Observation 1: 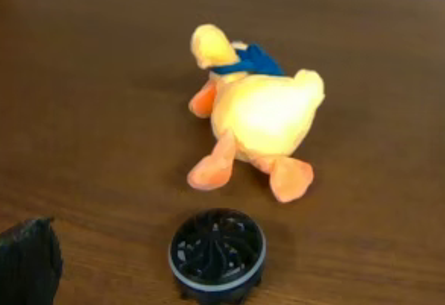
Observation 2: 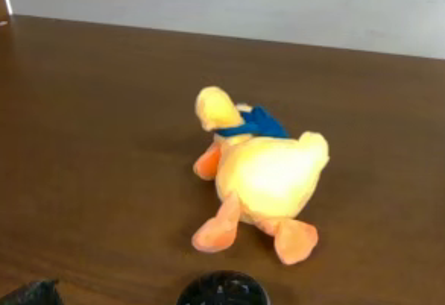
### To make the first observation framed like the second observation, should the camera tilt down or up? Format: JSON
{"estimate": "up"}

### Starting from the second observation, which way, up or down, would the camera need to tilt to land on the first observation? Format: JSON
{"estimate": "down"}

